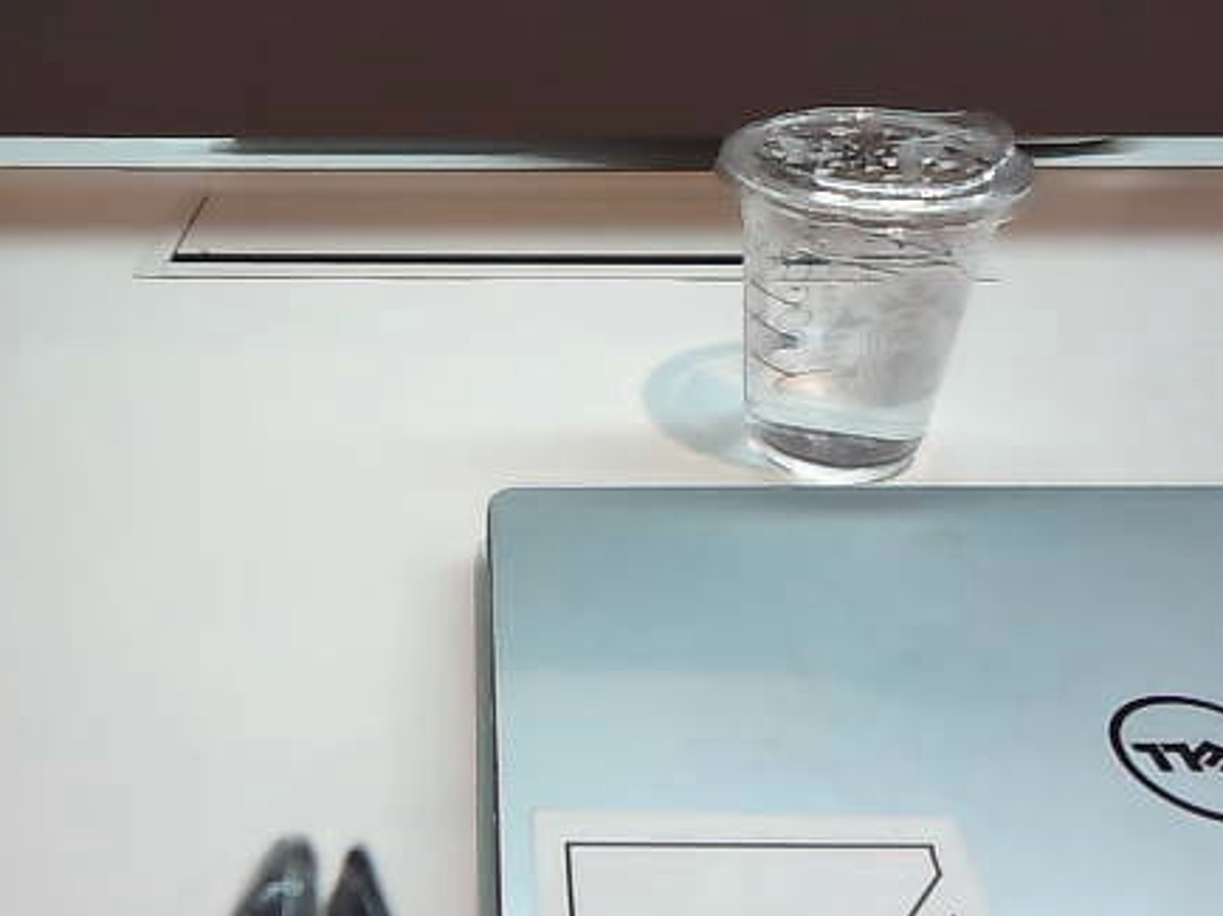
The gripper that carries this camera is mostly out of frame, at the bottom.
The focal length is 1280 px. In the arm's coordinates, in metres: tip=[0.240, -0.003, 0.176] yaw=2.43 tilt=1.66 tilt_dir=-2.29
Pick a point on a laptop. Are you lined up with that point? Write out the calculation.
Laptop: at (877, 660)
Spot straight below the gripper: below the picture
Error right in the picture ~ 0.113 m
Error up in the picture ~ 0.201 m
Picture right, in the arm's axes = (cos(yaw), sin(yaw)) = (cos(2.43), sin(2.43)) = (-0.757, 0.653)
Picture up, in the arm's axes = (-sin(yaw), cos(yaw)) = (-0.653, -0.757)
Move = error right * picture right + error up * picture up = 0.113 * (-0.757, 0.653) + 0.201 * (-0.653, -0.757) = (-0.217, -0.078) m
Goal = tip + move = (0.240, -0.003) + (-0.217, -0.078) = (0.023, -0.081) m
Length of the move = sqrt((-0.217)**2 + (-0.078)**2) = 0.231 m
Lined up (within 0.02 m)? 0.231 >= 0.02, so no
